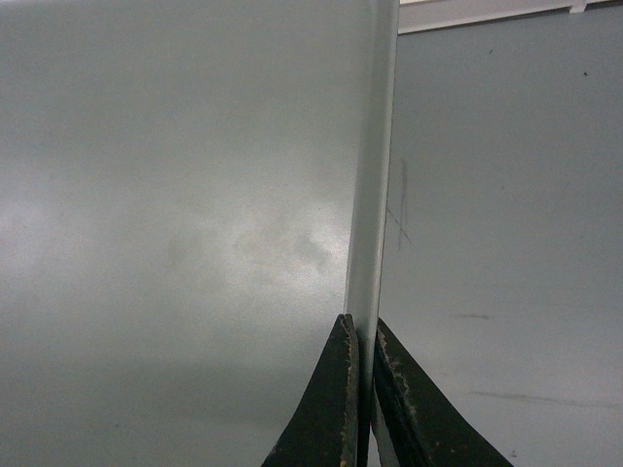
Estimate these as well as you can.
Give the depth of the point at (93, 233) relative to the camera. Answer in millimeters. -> Looks like 130 mm.
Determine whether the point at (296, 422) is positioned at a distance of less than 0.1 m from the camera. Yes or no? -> Yes.
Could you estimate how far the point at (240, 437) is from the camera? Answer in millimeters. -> Close to 114 mm.
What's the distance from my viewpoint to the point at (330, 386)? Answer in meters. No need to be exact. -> Roughly 0.07 m from the viewpoint.
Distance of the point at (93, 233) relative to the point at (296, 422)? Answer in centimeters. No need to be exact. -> Around 10 cm, point to point.
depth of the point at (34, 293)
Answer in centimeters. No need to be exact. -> Looks like 13 cm.
